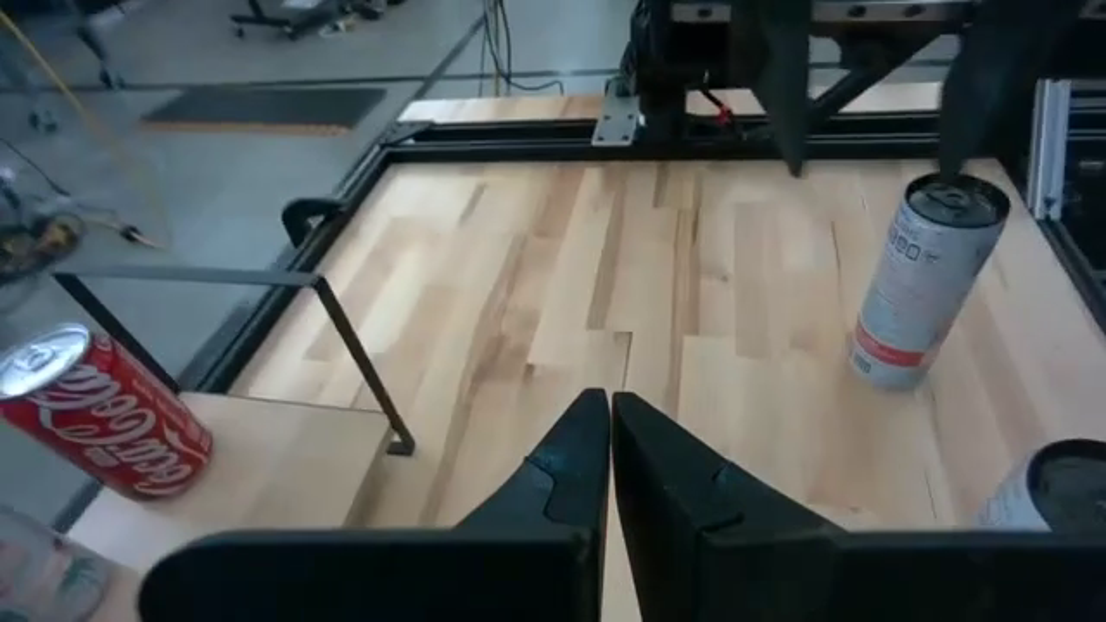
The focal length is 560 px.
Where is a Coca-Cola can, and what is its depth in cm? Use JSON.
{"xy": [87, 399], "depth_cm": 31.7}
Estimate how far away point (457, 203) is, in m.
0.677
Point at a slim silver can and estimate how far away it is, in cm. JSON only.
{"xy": [951, 218], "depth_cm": 32.2}
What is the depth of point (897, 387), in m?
0.414
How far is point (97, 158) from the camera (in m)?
2.880
